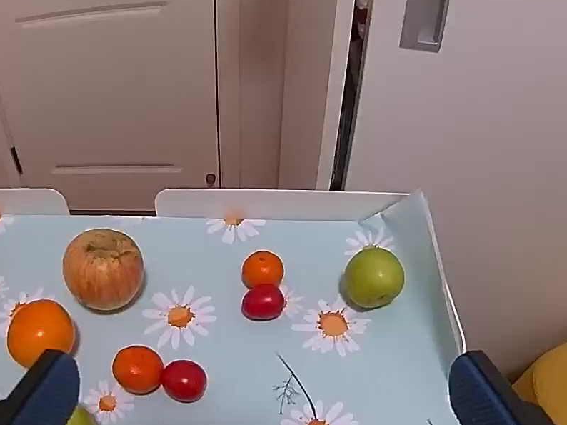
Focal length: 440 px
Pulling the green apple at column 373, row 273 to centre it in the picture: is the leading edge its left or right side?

Left.

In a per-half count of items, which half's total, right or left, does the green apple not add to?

Left.

